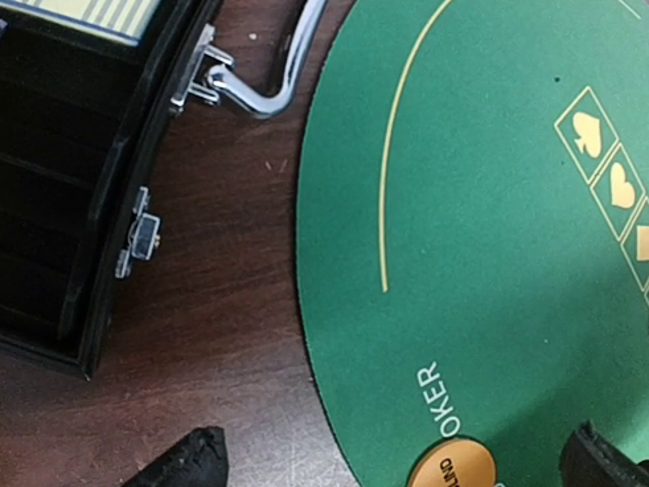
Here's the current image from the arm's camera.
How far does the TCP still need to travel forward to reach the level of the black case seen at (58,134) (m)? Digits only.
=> 0.06
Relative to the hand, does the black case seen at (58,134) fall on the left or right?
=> left
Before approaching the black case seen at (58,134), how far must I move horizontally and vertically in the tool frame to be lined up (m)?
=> left: 0.11 and up: 0.07
